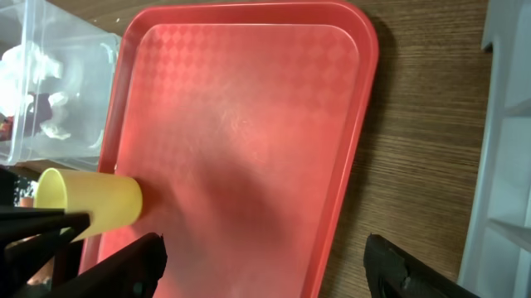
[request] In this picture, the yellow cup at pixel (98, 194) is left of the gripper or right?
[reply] It's left for the yellow cup at pixel (98, 194).
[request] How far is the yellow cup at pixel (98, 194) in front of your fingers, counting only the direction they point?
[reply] 0.15 m.
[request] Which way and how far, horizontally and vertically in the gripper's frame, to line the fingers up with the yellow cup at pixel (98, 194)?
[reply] Move 0.17 m to the left and 0.08 m down.
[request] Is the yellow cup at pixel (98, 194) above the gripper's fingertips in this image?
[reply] Yes.
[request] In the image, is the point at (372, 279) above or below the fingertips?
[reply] In the image, the point at (372, 279) is below the fingertips.
